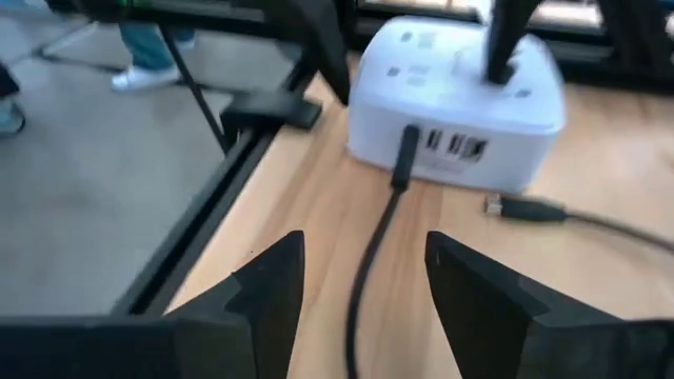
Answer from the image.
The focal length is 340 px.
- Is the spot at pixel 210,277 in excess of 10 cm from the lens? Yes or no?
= Yes.
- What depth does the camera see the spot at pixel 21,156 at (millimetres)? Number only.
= 1263
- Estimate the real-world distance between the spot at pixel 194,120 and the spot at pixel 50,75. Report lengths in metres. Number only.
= 0.904
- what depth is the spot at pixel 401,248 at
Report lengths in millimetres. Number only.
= 150
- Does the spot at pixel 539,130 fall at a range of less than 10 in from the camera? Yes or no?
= Yes.
